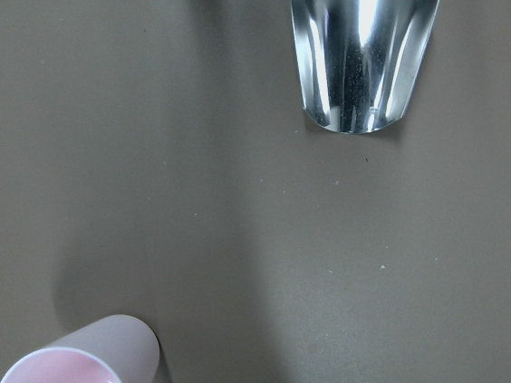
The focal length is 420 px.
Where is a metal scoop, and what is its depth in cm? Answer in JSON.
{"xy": [367, 41], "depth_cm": 27.2}
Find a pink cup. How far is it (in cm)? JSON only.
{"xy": [78, 368], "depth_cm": 29.5}
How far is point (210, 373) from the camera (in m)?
0.31
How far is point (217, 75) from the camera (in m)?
0.30
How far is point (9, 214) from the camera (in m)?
0.31
